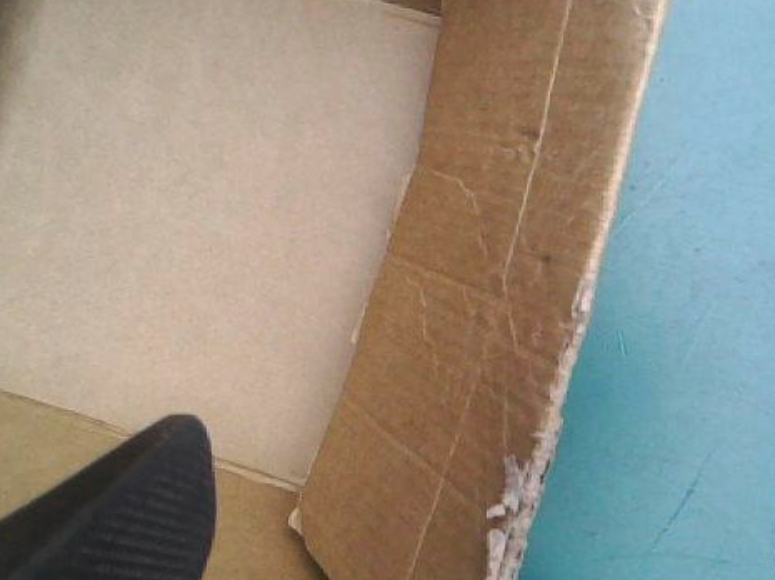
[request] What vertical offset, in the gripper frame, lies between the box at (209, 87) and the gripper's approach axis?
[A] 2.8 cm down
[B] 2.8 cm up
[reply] [B] 2.8 cm up
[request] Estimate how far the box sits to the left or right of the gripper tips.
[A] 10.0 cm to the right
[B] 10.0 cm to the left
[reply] [B] 10.0 cm to the left
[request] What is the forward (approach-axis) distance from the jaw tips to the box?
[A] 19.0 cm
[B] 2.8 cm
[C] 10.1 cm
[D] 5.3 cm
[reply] [A] 19.0 cm
